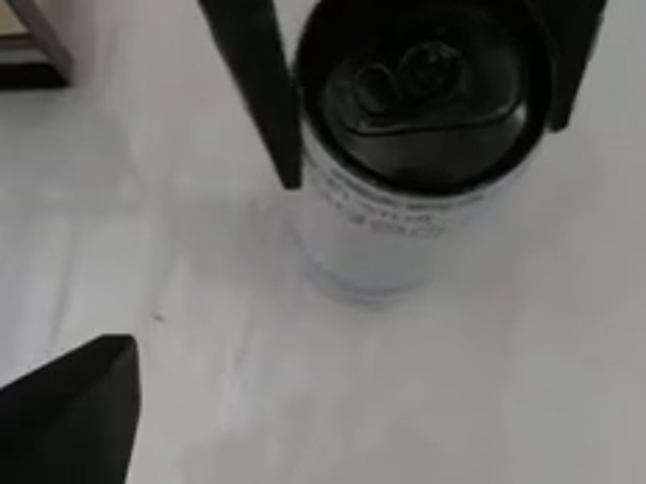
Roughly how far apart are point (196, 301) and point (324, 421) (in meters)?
0.062

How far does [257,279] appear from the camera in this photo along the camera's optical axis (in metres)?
0.329

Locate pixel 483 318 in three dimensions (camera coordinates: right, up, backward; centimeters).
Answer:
(5.8, -2.8, -32.9)

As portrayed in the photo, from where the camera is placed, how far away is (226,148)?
1.111 feet

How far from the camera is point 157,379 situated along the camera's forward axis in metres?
0.320

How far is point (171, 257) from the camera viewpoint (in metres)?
0.329

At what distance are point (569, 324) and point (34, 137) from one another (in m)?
0.209

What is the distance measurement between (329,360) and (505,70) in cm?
16.6

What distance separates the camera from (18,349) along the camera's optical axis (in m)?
0.320

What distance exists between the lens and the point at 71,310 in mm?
324

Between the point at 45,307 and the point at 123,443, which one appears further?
the point at 45,307

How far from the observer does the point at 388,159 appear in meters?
0.180

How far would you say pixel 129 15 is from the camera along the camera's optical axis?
1.141 ft

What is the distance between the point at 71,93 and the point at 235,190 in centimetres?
7.3

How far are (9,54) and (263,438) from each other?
0.531 ft

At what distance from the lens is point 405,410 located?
0.321 metres

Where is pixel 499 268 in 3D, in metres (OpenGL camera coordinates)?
(0.065, -0.010, -0.333)

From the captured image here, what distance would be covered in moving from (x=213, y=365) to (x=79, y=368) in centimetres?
22.9

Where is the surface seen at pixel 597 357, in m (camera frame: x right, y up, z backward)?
(0.100, -0.042, -0.327)

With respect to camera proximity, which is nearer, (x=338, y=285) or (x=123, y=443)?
(x=123, y=443)
